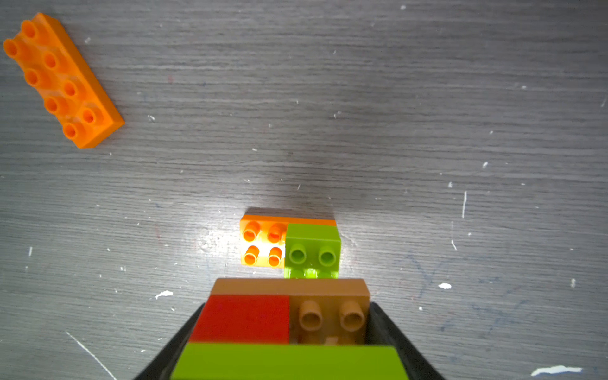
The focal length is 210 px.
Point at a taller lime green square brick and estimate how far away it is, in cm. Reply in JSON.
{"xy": [313, 243], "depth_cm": 11.6}
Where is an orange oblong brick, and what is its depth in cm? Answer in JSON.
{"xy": [43, 50], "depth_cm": 11.9}
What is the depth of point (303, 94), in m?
0.125
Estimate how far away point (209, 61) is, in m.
0.125
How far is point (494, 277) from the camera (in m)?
0.143
